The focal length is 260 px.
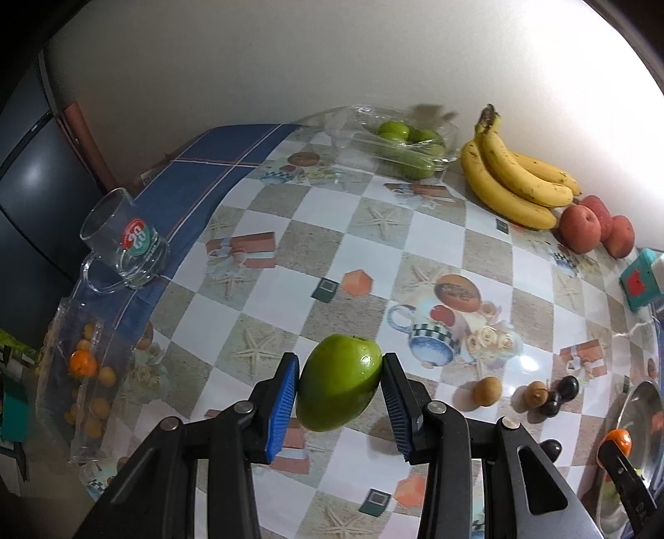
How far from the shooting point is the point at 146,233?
23.5cm

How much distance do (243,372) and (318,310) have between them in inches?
3.60

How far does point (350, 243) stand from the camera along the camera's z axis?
0.887 ft

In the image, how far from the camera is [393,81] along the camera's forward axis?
0.302m

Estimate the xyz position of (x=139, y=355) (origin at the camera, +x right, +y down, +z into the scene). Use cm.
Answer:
(-22.6, 7.3, 22.1)

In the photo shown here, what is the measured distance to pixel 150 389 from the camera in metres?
0.204

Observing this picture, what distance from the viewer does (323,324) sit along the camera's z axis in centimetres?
23.2

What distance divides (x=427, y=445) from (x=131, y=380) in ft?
0.995

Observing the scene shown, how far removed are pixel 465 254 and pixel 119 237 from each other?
1.286 feet

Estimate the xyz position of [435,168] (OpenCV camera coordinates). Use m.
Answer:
(0.133, -0.164, 0.293)

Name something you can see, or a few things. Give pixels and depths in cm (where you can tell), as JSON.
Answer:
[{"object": "glass mug", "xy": [124, 244]}, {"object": "patterned tablecloth", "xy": [373, 232], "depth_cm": 27.5}, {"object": "green apple", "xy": [340, 382], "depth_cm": 10.2}]

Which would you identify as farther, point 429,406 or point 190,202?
point 190,202

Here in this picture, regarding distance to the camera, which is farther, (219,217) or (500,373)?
(219,217)

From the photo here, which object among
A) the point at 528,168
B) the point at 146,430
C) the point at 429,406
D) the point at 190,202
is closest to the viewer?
the point at 429,406

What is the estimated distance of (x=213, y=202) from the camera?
32.6cm

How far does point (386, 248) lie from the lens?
0.265 meters

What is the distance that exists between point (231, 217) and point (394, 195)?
209mm

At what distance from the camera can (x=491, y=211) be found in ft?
0.950
